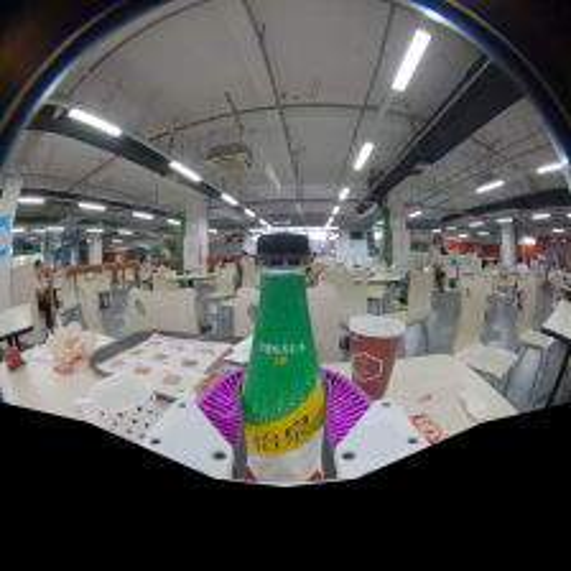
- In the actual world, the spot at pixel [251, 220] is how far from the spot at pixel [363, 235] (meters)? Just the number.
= 3.865
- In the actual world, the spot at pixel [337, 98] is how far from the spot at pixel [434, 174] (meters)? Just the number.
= 3.651
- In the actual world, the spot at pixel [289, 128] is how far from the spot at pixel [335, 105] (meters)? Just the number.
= 1.140
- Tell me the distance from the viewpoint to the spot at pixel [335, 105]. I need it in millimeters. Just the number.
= 2765
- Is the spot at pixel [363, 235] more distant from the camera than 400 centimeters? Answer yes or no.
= yes
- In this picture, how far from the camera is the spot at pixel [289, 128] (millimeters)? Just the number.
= 3605
